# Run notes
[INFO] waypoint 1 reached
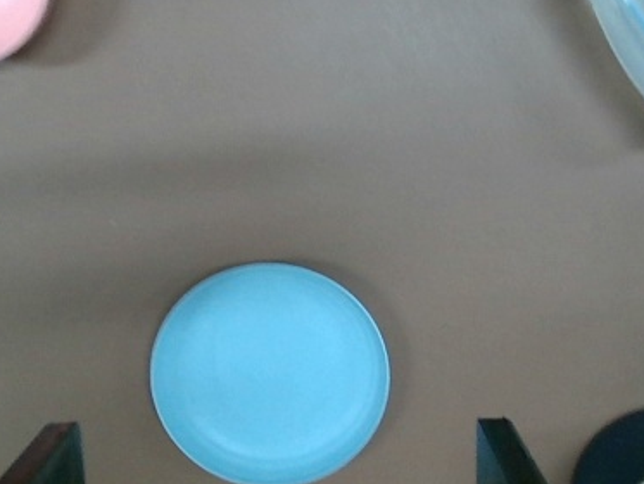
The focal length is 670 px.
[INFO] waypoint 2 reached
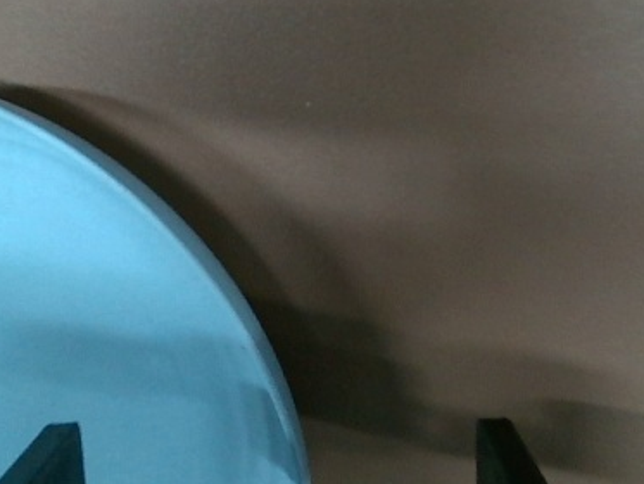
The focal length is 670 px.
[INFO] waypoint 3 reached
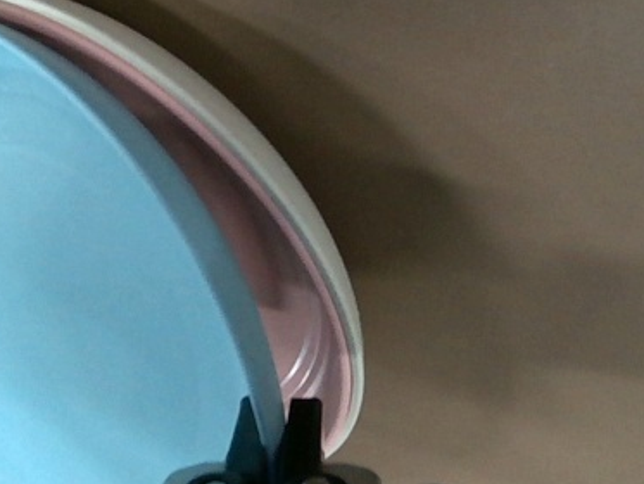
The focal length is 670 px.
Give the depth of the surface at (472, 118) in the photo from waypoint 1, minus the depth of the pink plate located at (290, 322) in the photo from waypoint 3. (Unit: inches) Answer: 14.0 inches
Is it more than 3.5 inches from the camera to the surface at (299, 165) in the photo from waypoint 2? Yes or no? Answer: Yes
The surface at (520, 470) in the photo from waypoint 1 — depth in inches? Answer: 5.0 inches
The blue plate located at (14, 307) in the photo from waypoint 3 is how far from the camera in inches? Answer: 8.2 inches
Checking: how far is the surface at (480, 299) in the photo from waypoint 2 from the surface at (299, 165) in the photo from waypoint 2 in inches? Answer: 2.0 inches
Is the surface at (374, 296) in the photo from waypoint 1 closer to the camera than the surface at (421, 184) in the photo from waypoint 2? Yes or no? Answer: No
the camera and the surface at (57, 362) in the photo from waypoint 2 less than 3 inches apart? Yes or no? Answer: No
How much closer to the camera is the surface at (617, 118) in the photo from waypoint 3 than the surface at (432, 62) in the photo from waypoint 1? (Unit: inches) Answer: 15.4 inches
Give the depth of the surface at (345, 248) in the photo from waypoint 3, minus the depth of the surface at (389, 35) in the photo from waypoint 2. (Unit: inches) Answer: 2.4 inches
